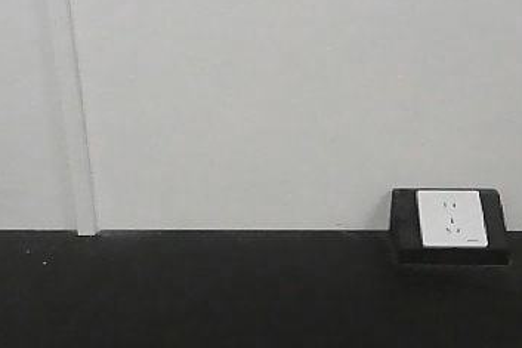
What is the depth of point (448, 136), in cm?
98.8
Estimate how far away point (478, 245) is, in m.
0.957
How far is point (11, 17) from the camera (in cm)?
93.4
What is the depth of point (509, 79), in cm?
95.8
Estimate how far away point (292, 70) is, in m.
0.955
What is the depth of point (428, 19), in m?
0.922
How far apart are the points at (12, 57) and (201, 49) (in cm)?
25.0
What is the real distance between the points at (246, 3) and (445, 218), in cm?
38.4
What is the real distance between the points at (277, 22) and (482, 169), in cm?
34.9
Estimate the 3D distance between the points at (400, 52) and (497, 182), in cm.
23.8
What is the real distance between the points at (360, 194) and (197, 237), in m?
0.238
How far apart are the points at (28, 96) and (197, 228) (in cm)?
29.3
